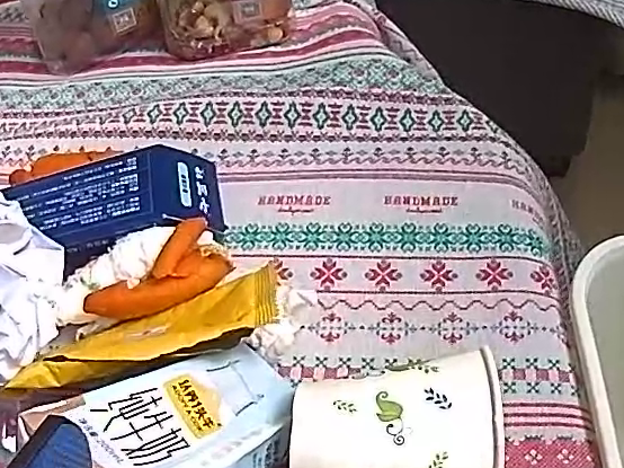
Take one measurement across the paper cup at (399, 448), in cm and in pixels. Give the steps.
True span ~ 8.1 cm
Endpoints: (290, 448), (504, 448)
Span in pixels = 504 - 290 = 214 px
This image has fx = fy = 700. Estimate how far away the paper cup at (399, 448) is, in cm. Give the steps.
Depth = focal length * true span / span in pixels = 700 * 8.1 / 214 = 26.5 cm
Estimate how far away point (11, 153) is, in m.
0.415
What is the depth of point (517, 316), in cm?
33.7
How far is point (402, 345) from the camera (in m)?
0.333
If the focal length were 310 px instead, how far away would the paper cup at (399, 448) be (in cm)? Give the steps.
Depth = focal length * true span / span in pixels = 310 * 8.1 / 214 = 11.7 cm
